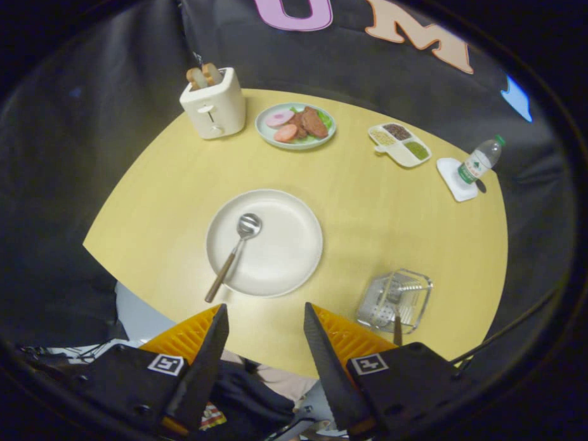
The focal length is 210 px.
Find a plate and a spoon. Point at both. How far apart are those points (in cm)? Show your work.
Plate: at (278, 258), depth ≈ 35.6 cm
Spoon: at (250, 223), depth ≈ 36.9 cm
Difference in the image plane ≈ 8.5 cm
Depth difference = 36.9 − 35.6 = 1.3 cm
Straight-line distance = √(difference in the image plane² + depth difference²) = √(8.5² + 1.3²) = 8.6 cm
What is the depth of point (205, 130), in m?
0.46
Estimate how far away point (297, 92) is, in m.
0.65
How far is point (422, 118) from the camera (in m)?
0.48
